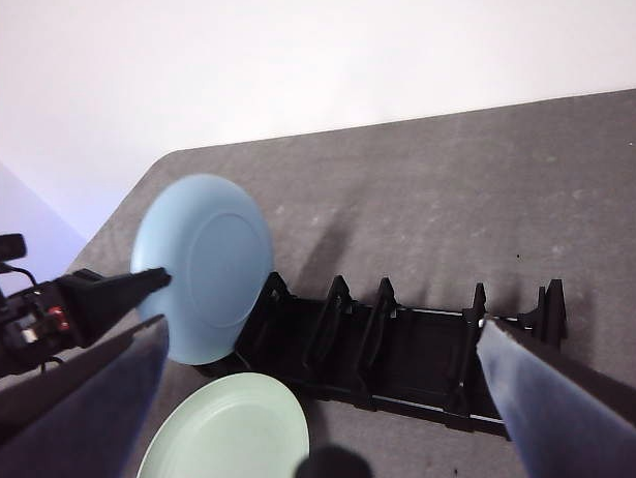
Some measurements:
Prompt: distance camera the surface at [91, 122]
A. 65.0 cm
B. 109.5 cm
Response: B.

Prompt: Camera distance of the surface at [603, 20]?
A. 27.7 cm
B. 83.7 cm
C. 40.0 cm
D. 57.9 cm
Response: D.

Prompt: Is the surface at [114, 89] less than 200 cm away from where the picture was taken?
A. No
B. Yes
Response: B.

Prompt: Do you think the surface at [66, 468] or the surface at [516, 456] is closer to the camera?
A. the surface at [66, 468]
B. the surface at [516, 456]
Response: A.

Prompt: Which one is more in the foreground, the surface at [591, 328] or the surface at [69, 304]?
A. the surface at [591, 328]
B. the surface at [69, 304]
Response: B.

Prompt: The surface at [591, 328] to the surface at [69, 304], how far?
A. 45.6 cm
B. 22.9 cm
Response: A.

